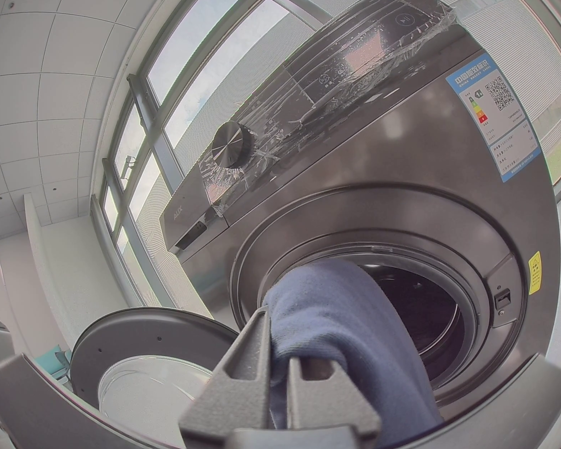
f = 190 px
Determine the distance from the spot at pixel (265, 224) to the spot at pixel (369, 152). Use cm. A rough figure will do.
15
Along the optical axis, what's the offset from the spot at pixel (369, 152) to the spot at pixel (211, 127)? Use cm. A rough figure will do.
102
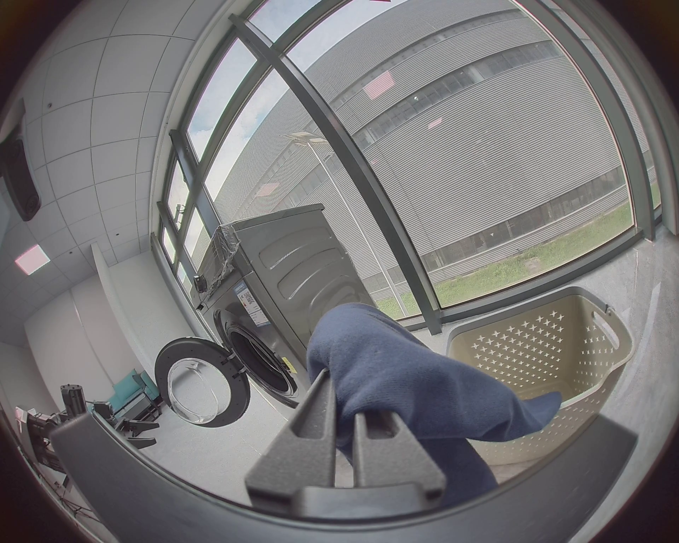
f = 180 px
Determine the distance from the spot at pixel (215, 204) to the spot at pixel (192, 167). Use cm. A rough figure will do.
58
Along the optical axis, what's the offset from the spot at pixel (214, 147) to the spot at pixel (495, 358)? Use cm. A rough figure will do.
-90
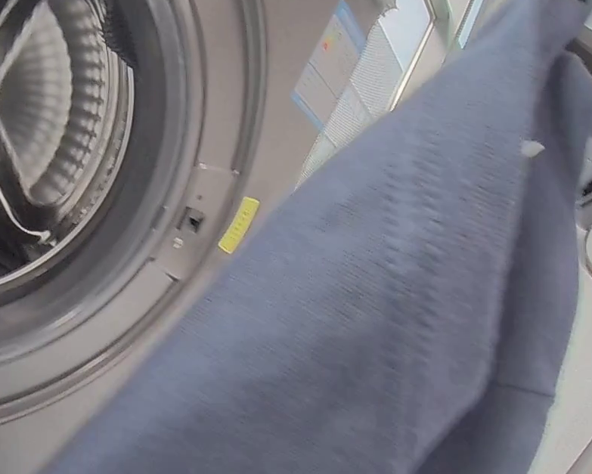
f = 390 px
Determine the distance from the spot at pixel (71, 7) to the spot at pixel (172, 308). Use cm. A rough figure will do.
43
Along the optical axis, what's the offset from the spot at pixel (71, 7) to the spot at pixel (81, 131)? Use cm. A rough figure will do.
8
